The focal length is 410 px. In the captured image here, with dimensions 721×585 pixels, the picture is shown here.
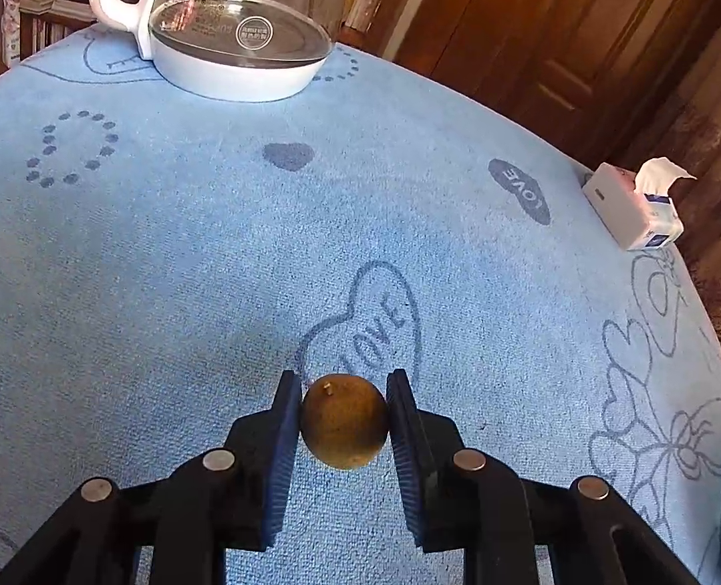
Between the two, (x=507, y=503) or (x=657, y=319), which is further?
(x=657, y=319)

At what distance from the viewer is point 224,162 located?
0.214 m

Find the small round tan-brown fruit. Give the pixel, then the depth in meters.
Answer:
(345, 423), 0.111 meters

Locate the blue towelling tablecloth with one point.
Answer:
(148, 251)

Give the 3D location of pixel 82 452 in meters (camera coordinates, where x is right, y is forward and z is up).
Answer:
(-0.096, 0.111, -0.057)

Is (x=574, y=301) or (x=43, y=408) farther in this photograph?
(x=574, y=301)

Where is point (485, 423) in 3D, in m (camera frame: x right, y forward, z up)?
(0.061, 0.187, -0.064)

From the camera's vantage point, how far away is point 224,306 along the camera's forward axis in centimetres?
16.8

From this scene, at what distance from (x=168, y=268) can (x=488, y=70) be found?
127.1 cm

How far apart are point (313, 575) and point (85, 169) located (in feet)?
0.695

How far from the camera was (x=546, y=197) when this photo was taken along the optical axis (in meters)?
0.355

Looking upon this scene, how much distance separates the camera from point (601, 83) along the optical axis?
1.014 meters

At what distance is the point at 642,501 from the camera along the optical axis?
19.2 centimetres

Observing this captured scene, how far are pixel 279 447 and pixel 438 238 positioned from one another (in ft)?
0.615

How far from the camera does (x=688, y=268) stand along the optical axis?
2.712ft

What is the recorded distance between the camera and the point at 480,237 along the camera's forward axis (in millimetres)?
269

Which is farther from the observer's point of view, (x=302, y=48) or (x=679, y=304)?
(x=679, y=304)

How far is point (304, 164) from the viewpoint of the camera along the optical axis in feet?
0.784

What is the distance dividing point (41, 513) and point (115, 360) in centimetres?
6.7
